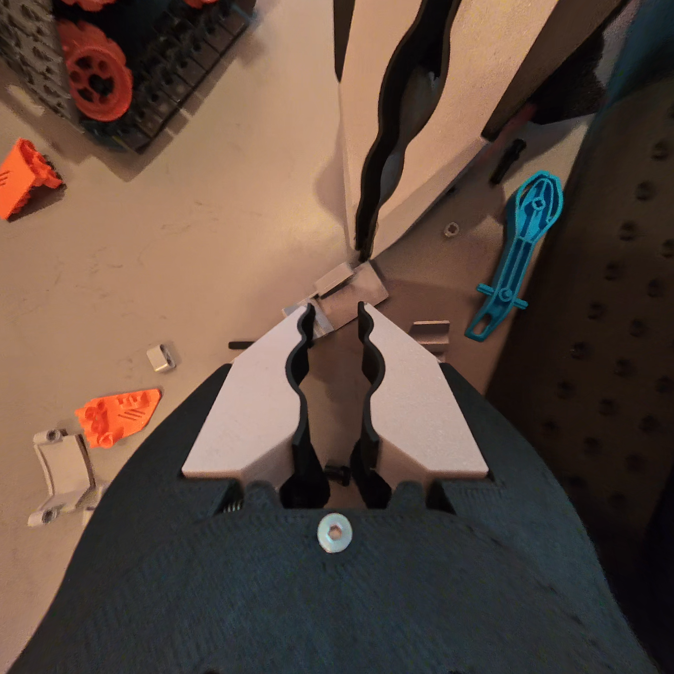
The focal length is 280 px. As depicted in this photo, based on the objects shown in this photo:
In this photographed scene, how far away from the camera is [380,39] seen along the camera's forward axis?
95 millimetres

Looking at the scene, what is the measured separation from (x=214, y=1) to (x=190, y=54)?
0.091 ft

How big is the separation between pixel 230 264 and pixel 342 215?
70 mm

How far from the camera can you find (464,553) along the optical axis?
0.047 metres

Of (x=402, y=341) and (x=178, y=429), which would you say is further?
(x=402, y=341)

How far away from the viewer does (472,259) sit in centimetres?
16.3

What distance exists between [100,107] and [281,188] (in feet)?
0.310

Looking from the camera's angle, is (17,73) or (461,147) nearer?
(461,147)

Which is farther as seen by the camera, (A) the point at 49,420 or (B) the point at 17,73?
(A) the point at 49,420

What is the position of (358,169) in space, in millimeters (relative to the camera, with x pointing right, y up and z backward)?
(9, 69, -117)

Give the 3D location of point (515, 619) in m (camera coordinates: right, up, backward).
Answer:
(0.025, -0.040, -0.040)

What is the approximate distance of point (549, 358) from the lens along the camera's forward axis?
0.146 meters

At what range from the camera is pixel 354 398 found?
0.541 feet

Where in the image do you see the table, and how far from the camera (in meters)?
[218,255], 0.163 meters

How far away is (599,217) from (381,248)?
4.51 inches

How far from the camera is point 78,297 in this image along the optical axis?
0.535 feet

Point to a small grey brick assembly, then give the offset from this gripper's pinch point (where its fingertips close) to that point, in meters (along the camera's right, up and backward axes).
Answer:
(343,291), offset (0.003, 0.011, -0.011)

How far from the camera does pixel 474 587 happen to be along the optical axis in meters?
0.043

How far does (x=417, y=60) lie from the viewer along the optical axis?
10.3 centimetres
